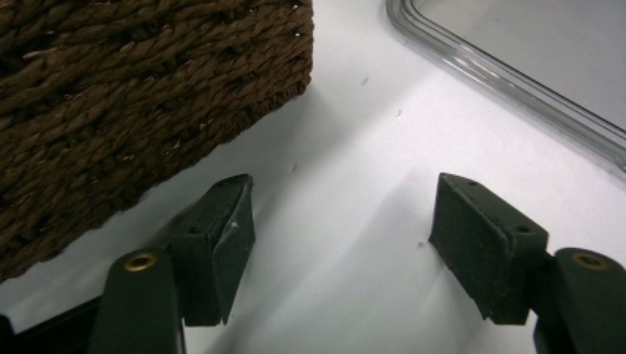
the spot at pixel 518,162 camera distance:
4.7 inches
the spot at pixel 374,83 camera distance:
5.5 inches
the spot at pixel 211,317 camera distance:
2.6 inches
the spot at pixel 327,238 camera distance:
4.1 inches
